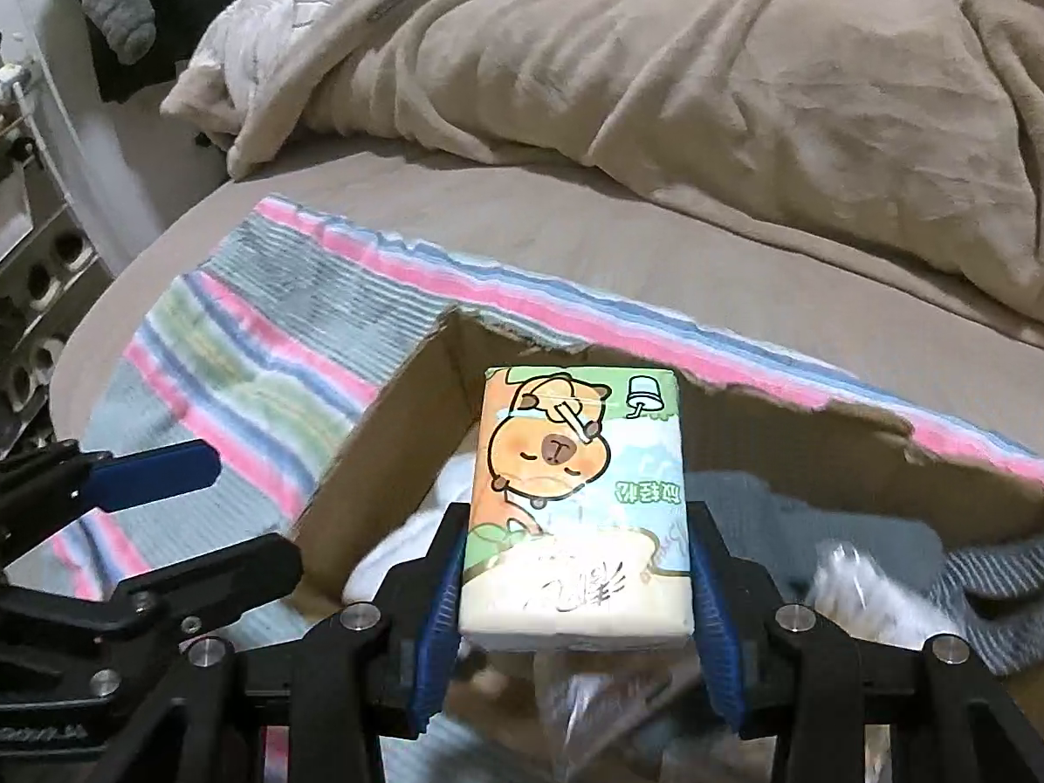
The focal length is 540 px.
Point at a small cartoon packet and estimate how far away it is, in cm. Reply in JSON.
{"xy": [576, 557], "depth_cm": 9.8}
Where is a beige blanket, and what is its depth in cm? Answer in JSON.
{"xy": [770, 41], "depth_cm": 29.4}
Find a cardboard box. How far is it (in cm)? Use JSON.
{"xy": [843, 458], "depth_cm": 16.3}
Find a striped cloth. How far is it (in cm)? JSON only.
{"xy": [266, 352], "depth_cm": 32.7}
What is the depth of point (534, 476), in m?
0.110
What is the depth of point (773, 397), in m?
0.166
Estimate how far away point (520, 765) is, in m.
0.154
